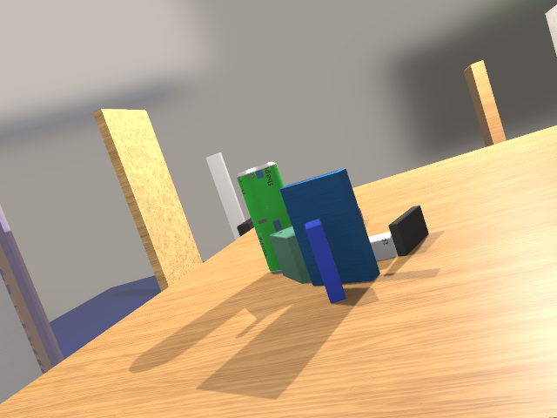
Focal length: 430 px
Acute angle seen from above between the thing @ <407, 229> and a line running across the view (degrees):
51°
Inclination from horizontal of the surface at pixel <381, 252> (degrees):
90°
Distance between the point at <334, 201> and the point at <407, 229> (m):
0.100 metres
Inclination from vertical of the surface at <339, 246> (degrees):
0°
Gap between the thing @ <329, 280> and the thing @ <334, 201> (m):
0.011 metres
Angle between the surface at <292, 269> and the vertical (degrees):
1°
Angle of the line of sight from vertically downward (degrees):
84°
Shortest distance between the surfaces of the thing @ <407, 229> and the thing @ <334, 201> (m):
0.044 metres
